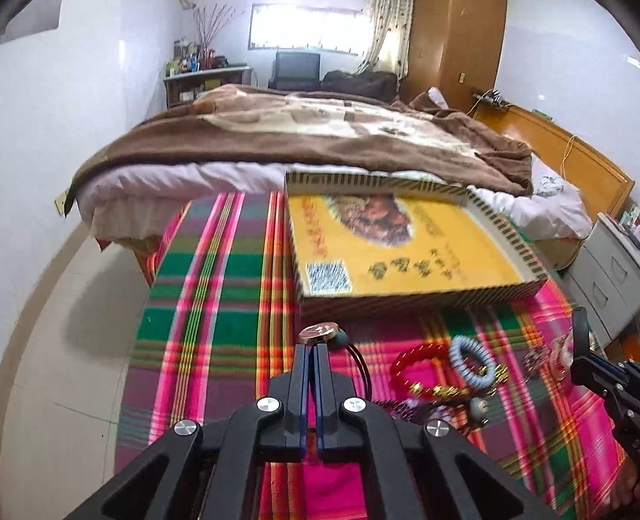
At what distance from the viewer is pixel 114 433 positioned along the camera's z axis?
446 millimetres

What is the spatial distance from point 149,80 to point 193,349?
2281 millimetres

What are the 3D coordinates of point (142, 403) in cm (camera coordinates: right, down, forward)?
(-13.1, 10.2, 14.3)

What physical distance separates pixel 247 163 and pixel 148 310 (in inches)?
17.57

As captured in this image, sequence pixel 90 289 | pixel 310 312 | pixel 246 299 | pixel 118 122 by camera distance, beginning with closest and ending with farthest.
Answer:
pixel 310 312
pixel 246 299
pixel 90 289
pixel 118 122

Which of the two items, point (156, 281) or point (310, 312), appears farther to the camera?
point (156, 281)

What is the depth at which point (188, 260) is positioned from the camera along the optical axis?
261mm

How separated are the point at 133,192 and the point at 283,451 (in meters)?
0.61

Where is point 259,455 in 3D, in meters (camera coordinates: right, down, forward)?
(-0.016, 0.053, 0.057)

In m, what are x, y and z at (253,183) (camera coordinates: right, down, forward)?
(-0.138, -0.161, 0.535)

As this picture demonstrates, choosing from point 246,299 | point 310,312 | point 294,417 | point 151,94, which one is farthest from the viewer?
point 151,94

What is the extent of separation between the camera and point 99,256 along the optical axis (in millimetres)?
934

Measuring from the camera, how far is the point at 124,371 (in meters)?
0.59

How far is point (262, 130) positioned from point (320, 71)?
6.474 feet

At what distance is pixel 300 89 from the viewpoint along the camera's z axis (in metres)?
2.17

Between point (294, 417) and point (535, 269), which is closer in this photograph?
point (294, 417)

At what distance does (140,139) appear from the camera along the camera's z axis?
528mm

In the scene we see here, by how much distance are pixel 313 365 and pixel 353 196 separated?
32.4 cm

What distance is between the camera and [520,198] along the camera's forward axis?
72.4 cm

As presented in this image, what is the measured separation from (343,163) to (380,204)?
0.28 metres

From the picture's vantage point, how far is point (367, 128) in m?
0.98

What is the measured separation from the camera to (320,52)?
6.671 ft

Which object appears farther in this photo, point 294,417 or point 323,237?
point 323,237
